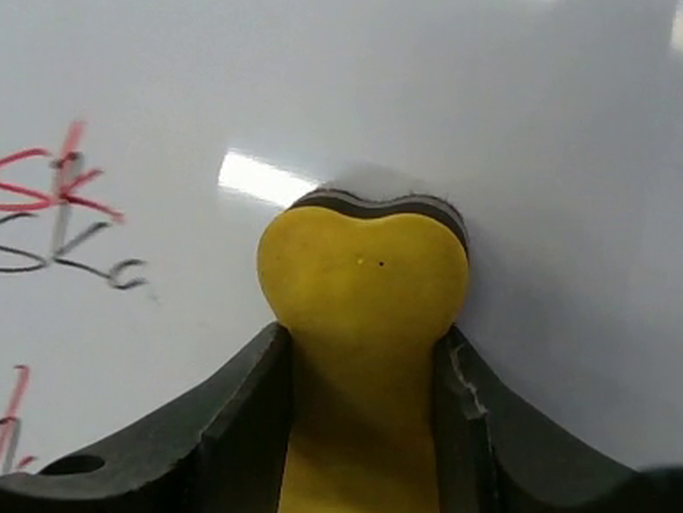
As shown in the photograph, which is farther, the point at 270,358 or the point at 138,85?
the point at 138,85

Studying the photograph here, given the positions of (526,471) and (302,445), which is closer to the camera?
(526,471)

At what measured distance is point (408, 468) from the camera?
0.143 m

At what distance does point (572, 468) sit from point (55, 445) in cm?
16.3

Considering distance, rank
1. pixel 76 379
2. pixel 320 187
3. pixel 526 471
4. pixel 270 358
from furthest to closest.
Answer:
pixel 76 379
pixel 320 187
pixel 270 358
pixel 526 471

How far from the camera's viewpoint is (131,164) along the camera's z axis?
16.6 cm

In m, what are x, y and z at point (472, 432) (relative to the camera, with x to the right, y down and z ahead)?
(0.017, 0.023, 0.088)

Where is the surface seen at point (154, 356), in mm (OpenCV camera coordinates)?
(-47, 26, 179)

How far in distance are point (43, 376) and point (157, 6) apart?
0.102 m

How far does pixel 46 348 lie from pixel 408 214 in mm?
113

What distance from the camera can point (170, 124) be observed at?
0.160 meters

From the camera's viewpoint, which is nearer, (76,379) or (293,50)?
(293,50)

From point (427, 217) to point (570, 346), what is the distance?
57 millimetres

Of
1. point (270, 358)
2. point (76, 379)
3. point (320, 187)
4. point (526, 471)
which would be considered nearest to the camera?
point (526, 471)

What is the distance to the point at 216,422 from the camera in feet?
0.307

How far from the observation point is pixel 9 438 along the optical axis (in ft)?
0.654

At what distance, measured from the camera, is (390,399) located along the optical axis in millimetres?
138

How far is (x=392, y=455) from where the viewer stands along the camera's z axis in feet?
0.468

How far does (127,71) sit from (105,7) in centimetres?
1.4

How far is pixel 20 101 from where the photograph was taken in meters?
0.170

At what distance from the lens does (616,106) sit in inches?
5.53

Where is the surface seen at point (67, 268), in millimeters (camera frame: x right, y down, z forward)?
(-68, 3, 179)

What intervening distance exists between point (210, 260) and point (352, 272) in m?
0.050
